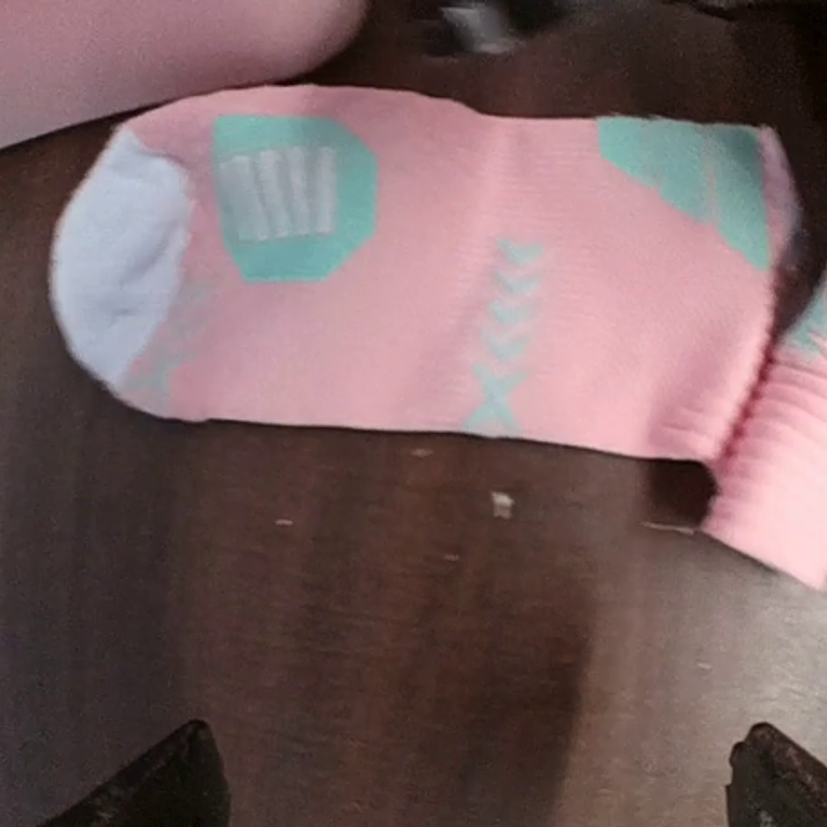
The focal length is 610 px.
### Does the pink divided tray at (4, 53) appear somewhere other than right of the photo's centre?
yes

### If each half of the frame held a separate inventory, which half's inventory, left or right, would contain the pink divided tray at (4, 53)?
left

